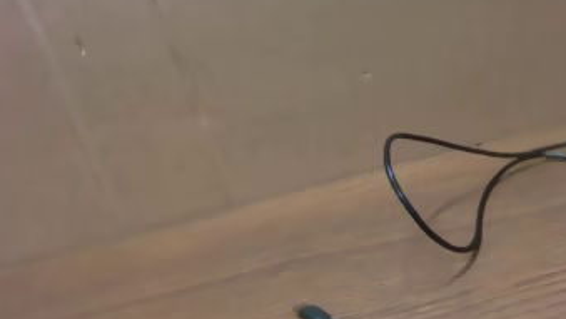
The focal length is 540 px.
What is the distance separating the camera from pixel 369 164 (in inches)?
24.85

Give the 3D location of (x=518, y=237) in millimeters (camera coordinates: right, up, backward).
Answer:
(190, -63, -418)

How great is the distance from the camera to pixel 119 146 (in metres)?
0.657

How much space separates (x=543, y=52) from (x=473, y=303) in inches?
12.88

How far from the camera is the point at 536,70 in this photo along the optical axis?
1.878ft

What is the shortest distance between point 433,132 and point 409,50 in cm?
9.7

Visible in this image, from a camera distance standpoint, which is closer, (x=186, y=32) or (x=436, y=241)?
(x=436, y=241)

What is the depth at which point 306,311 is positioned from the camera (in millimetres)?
411

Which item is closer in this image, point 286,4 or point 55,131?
point 286,4

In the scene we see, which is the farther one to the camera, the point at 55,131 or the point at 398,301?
the point at 55,131

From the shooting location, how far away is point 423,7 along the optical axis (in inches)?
22.17

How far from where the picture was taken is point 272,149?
63.9cm

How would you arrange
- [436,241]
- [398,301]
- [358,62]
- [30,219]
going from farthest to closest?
1. [30,219]
2. [358,62]
3. [436,241]
4. [398,301]

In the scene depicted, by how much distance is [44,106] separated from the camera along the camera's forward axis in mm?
649

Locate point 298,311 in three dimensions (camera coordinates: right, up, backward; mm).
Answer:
(13, -122, -427)

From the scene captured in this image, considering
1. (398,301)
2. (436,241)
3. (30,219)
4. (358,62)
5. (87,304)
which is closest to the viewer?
(398,301)

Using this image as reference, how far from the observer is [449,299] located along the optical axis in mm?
377

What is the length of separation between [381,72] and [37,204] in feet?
1.480

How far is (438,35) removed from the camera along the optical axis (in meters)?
0.572

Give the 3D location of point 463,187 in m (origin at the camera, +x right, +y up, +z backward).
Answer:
(0.180, -0.028, -0.524)

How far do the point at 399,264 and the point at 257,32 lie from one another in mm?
296

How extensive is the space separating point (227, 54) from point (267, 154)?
0.399 ft

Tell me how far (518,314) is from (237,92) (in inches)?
15.24
